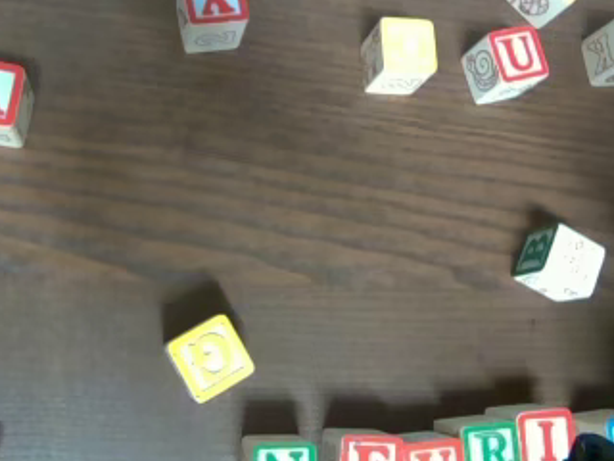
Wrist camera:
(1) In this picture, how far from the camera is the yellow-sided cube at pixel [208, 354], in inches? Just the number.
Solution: 10.9
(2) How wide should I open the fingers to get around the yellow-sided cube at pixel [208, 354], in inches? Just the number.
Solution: 1.2
